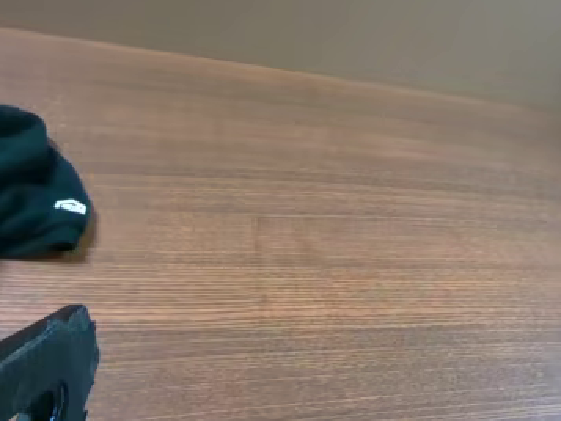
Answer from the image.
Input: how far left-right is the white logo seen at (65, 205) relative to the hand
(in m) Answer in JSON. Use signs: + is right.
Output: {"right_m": -0.17}
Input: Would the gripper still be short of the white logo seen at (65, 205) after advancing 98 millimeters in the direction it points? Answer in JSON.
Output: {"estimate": true}
